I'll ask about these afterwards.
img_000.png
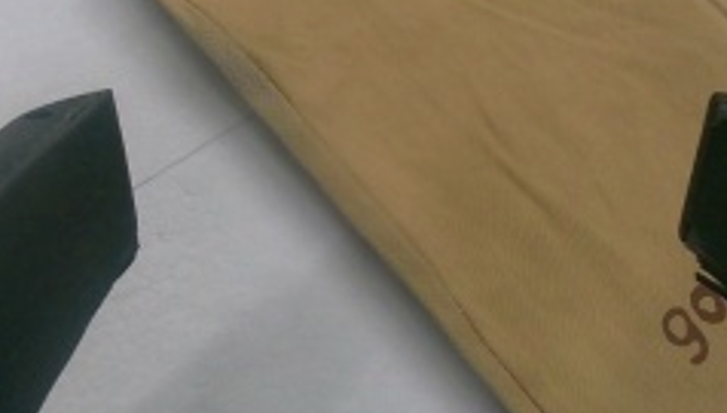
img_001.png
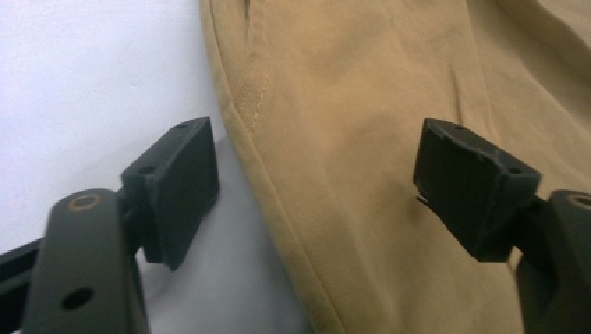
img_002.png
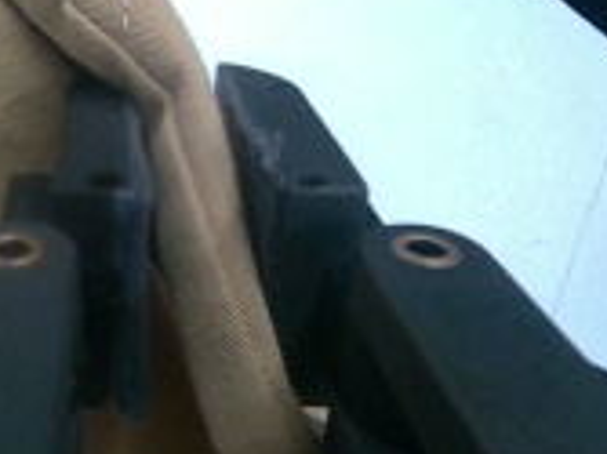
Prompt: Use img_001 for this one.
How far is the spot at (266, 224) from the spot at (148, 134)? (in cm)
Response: roughly 5.1 centimetres

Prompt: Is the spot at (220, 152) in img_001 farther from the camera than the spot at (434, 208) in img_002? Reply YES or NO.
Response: NO

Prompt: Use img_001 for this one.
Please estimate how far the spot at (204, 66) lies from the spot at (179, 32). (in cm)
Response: roughly 2.3 centimetres

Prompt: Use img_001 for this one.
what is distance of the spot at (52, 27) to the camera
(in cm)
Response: roughly 10.9 centimetres

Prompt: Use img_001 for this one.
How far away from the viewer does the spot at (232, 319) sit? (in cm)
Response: roughly 8.8 centimetres

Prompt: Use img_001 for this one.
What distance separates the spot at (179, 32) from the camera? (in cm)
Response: roughly 11.8 centimetres

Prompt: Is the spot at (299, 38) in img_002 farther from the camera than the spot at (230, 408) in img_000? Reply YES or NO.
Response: YES

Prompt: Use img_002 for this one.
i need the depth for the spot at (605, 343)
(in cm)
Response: roughly 28.3 centimetres

